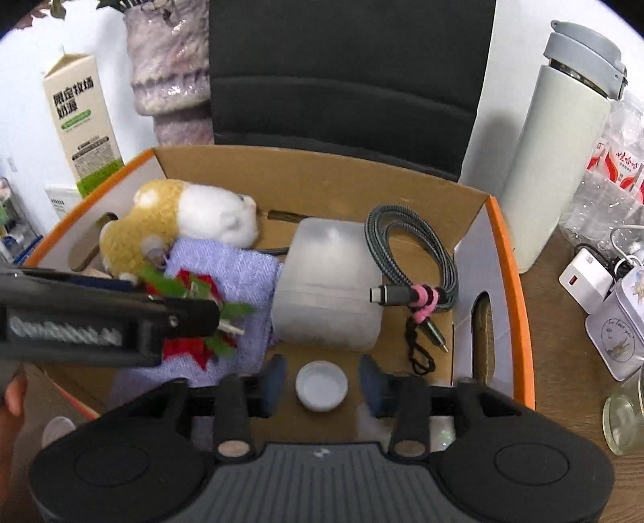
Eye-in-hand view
**Question:** I'd like the distance from the camera to point (101,396).
**Answer:** ~0.151 meters

**Question:** Am I right that point (509,175) is closer to the camera than point (141,375), or not?
**Answer:** no

**Question:** Seen from the camera, which is farther off, point (428,185) or point (172,417)?
**Answer:** point (428,185)

**Question:** Next, the distance between point (428,185) and point (110,213).
**Answer:** ~0.274 meters

